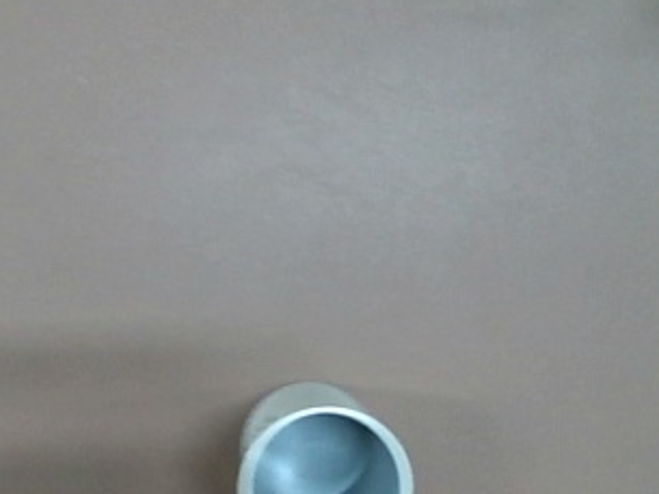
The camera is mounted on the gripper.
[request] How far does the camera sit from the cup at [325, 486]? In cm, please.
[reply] 49.8 cm
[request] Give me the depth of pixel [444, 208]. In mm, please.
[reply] 505 mm
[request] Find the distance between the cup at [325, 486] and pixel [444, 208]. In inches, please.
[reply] 7.1 in
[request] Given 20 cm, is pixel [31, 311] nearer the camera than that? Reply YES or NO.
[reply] NO
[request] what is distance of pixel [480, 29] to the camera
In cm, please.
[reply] 50.3 cm
